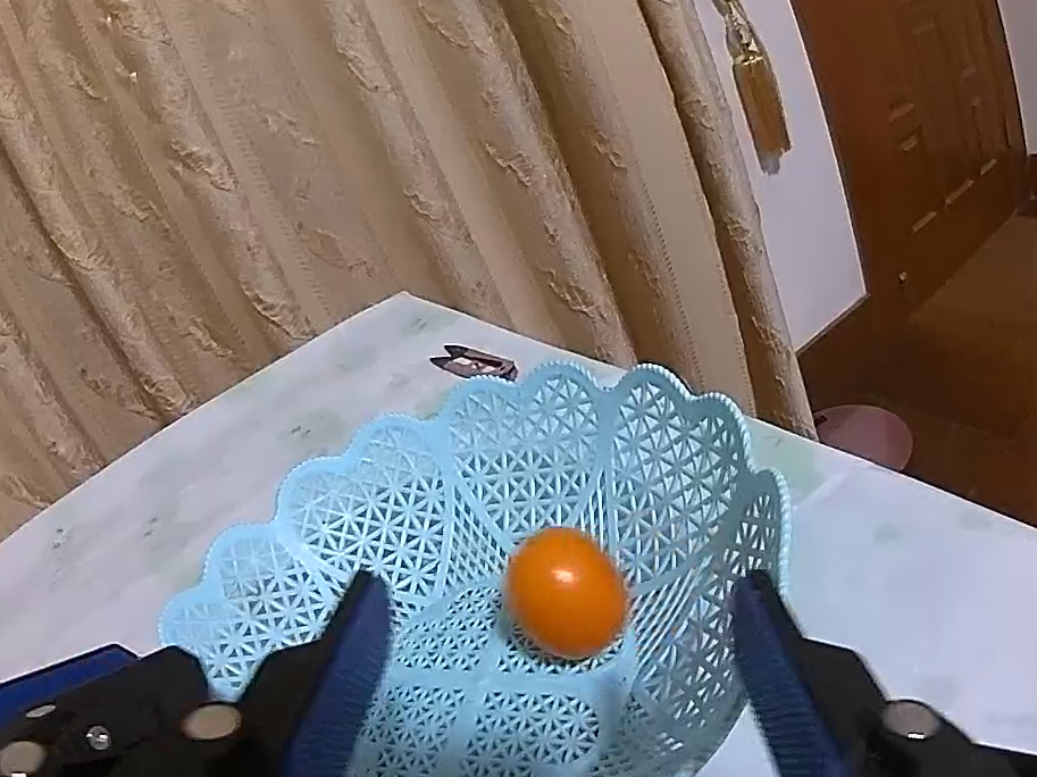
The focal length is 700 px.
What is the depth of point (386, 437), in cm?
28.3
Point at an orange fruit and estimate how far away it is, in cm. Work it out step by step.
Pixel: (566, 592)
Edge pixels: (528, 537), (600, 653)
Apparent size = √((600 - 528)² + (653 - 537)²) = 137 px
Physical size ≈ 4.2 cm
Depth = focal length · physical size / apparent size = 700 · 4.2 / 137 = 21.5 cm
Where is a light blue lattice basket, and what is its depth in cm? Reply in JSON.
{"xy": [382, 484], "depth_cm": 28.1}
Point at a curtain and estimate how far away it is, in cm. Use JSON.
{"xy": [166, 64], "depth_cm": 58.1}
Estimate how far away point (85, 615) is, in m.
0.37
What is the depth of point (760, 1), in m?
1.12
